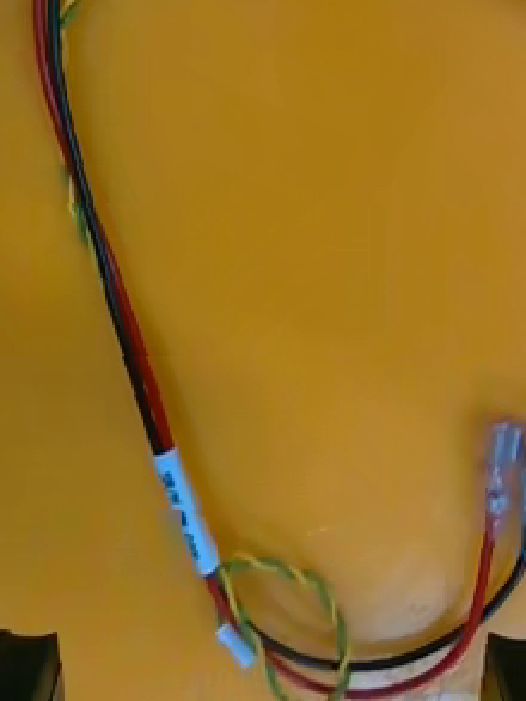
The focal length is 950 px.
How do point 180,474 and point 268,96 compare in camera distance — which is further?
point 180,474

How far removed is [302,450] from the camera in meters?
0.174

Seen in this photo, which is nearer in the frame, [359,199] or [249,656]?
[359,199]

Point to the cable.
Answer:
[115,309]

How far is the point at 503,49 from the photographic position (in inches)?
5.70

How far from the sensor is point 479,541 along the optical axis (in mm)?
178

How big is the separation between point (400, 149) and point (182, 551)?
3.35 inches

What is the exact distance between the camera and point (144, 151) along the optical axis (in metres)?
0.155

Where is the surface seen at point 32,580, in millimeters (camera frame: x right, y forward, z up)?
(-44, 188, -43)

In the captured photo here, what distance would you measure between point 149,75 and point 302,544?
0.089 meters

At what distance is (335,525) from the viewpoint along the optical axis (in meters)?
0.179

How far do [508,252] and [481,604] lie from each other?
6.6 centimetres

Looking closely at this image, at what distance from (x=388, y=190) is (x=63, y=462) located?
7.8cm

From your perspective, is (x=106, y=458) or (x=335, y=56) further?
(x=106, y=458)

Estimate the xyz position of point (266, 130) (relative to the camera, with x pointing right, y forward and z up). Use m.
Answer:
(0.001, 0.152, 0.036)

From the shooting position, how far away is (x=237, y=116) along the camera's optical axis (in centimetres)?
15.2

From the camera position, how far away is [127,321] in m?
0.165

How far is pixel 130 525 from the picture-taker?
18.2cm
